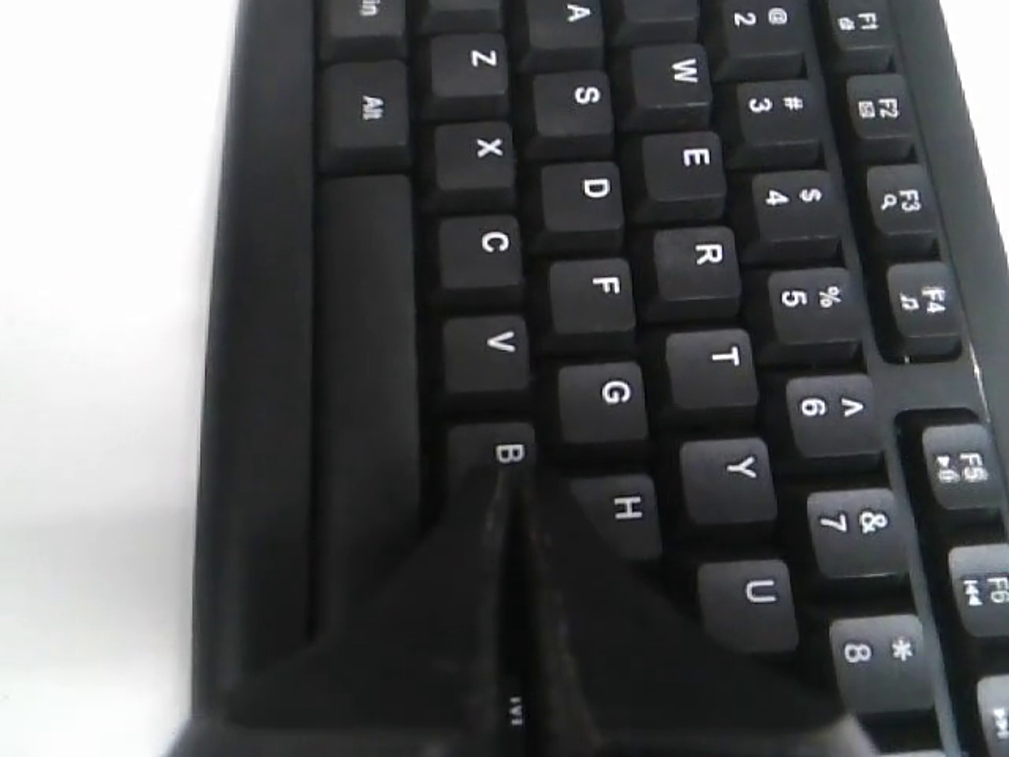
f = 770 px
If the robot picked up the keyboard near (664, 256), which way would it have to carry it in the image to reach the key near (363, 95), down or up? up
which direction does the key need to be dragged to reach the keyboard near (664, 256), right or left? right
Is the key too wide to fit between the fingers when they open to 3 centimetres? nope
